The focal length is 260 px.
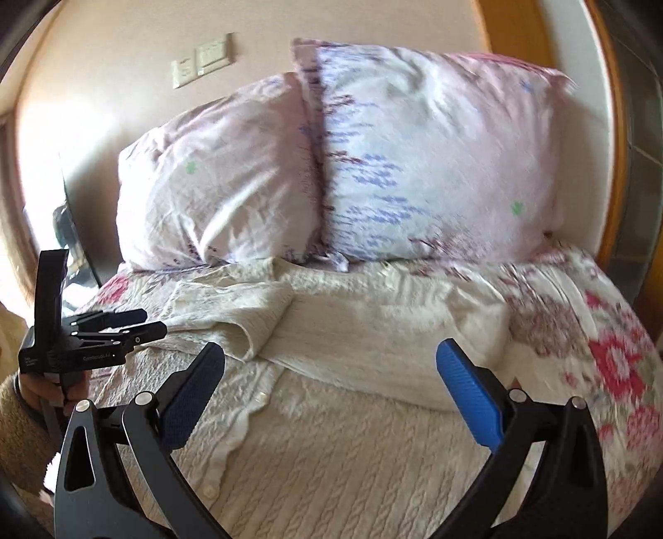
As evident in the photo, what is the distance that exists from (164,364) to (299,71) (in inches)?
19.07

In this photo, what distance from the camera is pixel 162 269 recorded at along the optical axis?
48.6cm

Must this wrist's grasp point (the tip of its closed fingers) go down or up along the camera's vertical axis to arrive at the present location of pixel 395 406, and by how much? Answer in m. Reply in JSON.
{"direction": "down", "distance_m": 0.085}

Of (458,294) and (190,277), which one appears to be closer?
(458,294)

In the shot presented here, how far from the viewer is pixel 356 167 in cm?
35.1

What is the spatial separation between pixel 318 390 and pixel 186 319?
0.18 metres

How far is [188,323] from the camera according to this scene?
26.6 centimetres

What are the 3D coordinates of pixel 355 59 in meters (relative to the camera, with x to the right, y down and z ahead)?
(0.038, -0.327, 0.297)

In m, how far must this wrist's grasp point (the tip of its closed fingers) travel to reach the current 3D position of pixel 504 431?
0.09

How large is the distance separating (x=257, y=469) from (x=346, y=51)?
536 mm

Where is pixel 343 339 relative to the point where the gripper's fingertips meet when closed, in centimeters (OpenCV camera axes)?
(1.3, 4.2, 14.9)

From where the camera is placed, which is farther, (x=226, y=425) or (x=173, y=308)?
(x=173, y=308)

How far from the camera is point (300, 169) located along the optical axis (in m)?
0.37

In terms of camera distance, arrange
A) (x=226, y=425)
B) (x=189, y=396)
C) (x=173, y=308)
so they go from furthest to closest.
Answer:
(x=173, y=308) → (x=226, y=425) → (x=189, y=396)

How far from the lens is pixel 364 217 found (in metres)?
0.38

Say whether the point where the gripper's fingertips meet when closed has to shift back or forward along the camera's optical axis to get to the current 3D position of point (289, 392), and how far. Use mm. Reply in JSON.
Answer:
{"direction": "forward", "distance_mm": 93}

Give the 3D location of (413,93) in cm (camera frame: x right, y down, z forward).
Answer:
(11.8, -25.1, 28.9)

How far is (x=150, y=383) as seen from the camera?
8.88 inches

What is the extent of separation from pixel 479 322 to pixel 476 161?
208 millimetres

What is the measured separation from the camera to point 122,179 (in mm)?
456

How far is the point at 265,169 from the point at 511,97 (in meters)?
0.39

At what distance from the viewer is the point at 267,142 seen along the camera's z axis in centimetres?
34.6

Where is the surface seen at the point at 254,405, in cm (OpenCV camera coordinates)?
(-7.3, 12.9, 20.9)

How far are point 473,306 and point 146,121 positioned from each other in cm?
84.6

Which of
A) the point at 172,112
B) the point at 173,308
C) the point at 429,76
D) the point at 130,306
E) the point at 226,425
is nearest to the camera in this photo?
the point at 226,425

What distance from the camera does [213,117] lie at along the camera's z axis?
1.141 ft

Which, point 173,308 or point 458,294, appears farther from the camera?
point 173,308
